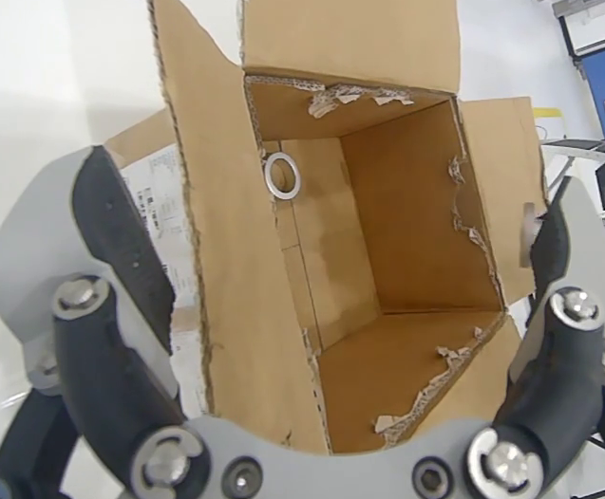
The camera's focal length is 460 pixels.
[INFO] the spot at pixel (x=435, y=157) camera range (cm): 46.0
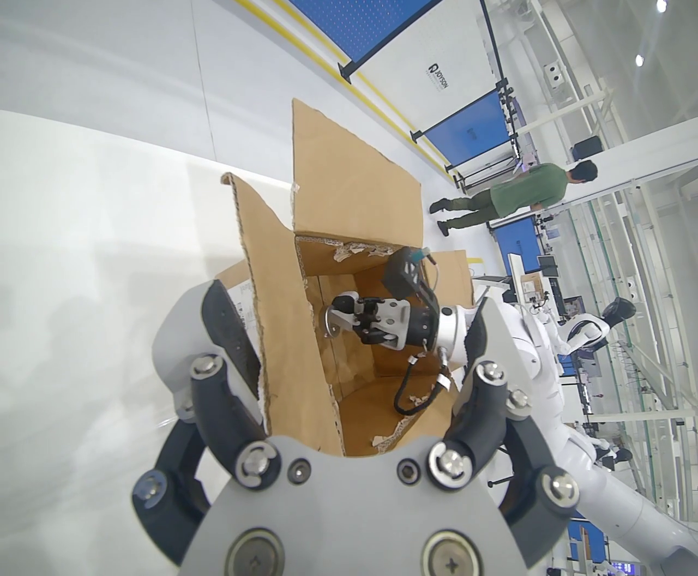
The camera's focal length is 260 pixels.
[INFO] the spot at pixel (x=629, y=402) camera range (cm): 448.3
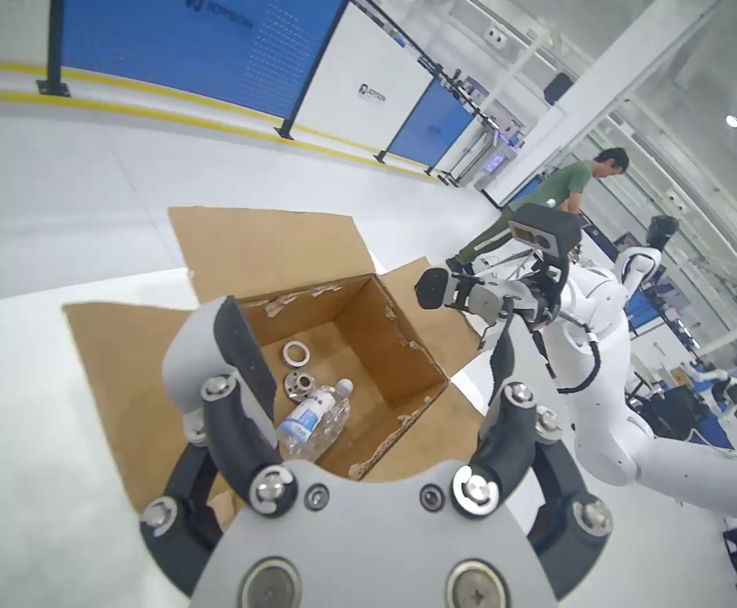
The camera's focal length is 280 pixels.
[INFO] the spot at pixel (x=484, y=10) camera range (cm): 420.3
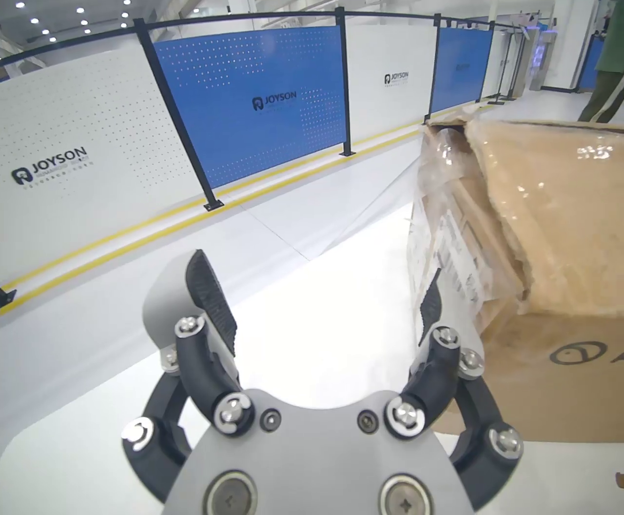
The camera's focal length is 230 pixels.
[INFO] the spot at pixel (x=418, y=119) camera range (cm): 266.7
